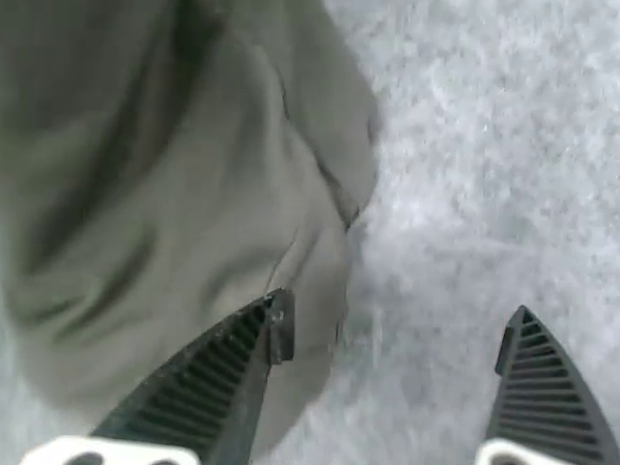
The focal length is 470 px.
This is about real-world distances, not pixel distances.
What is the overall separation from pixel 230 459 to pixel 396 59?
15.8cm

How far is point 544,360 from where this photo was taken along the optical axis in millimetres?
100

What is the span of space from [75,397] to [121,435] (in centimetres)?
9.9

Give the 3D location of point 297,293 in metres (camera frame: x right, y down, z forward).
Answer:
(-0.005, 0.023, 0.176)

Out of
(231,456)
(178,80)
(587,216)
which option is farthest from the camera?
(587,216)

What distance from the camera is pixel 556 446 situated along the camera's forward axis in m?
0.078

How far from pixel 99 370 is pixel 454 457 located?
0.135 m

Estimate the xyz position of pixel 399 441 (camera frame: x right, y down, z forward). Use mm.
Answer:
(35, 81, 180)

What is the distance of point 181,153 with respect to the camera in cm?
16.3

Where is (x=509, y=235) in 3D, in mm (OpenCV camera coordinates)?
(82, 1, 190)

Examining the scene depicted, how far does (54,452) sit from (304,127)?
0.448ft

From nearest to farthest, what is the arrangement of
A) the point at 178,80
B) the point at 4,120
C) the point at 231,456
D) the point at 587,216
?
the point at 231,456 < the point at 4,120 < the point at 178,80 < the point at 587,216

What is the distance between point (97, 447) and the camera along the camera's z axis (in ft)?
0.238

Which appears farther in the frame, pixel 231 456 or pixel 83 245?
pixel 83 245

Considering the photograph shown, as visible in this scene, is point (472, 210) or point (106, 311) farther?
point (472, 210)

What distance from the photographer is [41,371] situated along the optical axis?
16.4cm

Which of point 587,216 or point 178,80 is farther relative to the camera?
point 587,216

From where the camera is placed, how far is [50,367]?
6.42 inches

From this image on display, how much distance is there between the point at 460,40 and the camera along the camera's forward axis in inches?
7.51

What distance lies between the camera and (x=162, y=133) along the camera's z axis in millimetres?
165

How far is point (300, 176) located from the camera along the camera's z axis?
0.175 meters

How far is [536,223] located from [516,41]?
7.7cm

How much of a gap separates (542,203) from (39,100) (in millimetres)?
189
